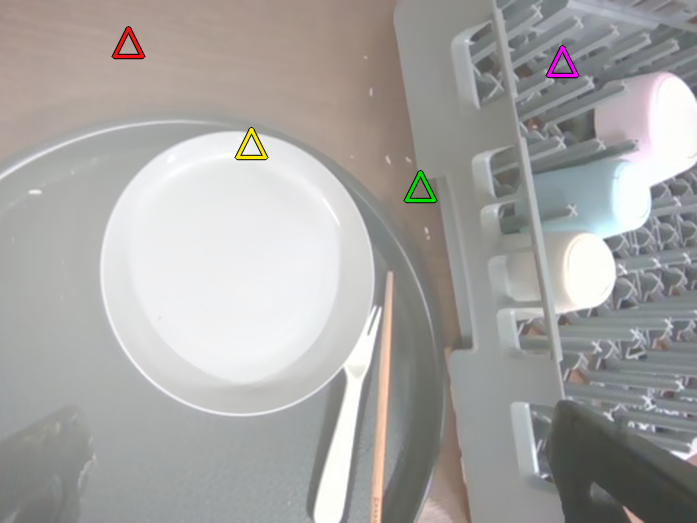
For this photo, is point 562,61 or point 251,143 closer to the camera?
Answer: point 251,143
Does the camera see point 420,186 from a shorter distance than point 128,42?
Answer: no
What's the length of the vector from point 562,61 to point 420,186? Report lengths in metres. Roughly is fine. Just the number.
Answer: 0.21
